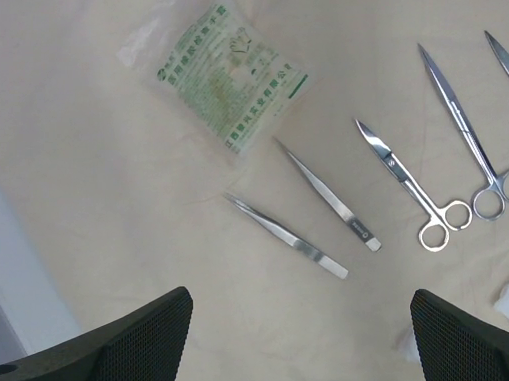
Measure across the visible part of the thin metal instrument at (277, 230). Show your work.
Physical size ≈ 12.6 cm
Edges: (224, 195), (346, 275)
Size in the image = sqrt((346 - 224)^2 + (275 - 195)^2) = 146 px
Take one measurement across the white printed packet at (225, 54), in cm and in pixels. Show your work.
Physical size ≈ 7.2 cm
Edges: (183, 103), (250, 25)
Size in the image = sqrt((250 - 183)^2 + (103 - 25)^2) = 103 px
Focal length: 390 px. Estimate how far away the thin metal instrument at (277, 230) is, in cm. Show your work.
Distance from the camera = focal length * physical size / size in the image = 390 * 12.6 / 146 = 33.7 cm
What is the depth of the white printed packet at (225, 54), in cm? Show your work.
Distance from the camera = focal length * physical size / size in the image = 390 * 7.2 / 103 = 27.3 cm
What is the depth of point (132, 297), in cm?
33.9
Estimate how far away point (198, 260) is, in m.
0.334
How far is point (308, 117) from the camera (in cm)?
30.7
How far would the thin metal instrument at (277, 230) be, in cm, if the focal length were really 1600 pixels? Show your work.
Distance from the camera = focal length * physical size / size in the image = 1600 * 12.6 / 146 = 138.1 cm
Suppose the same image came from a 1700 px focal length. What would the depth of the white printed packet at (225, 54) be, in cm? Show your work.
Distance from the camera = focal length * physical size / size in the image = 1700 * 7.2 / 103 = 118.8 cm
